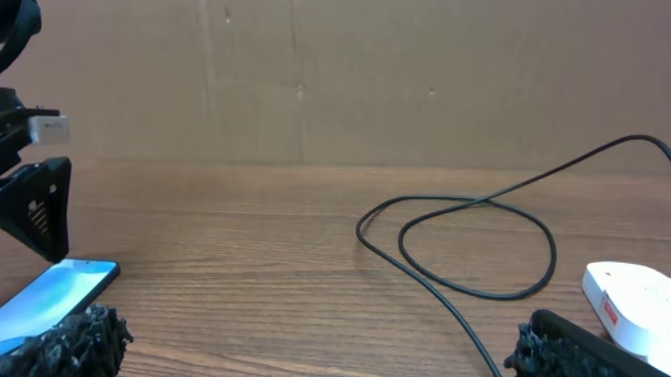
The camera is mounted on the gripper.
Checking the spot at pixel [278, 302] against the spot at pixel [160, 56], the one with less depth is the spot at pixel [278, 302].
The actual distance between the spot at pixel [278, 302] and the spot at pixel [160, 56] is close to 17.7 inches.
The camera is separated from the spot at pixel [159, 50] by 24.3 inches.
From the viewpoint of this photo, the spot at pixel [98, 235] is 19.3 inches away.
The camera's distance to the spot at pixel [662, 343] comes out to 10.5 inches.
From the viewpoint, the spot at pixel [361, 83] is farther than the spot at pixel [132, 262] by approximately 5.9 inches.
